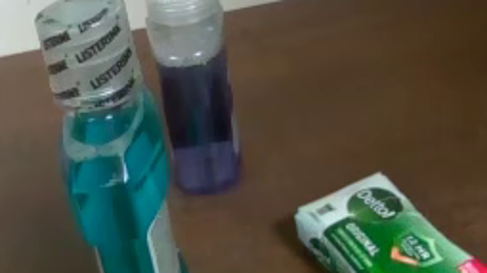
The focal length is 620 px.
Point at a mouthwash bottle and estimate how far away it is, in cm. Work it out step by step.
Location: (117, 163)
Endpoints: (74, 209), (166, 191)
Span in pixels = √((166 - 74)² + (209 - 191)²) = 94 px
Actual span ≈ 3.4 cm
Depth = focal length · actual span / span in pixels = 620 · 3.4 / 94 = 22.4 cm
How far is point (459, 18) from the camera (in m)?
0.540
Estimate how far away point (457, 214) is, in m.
0.338
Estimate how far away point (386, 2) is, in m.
0.587
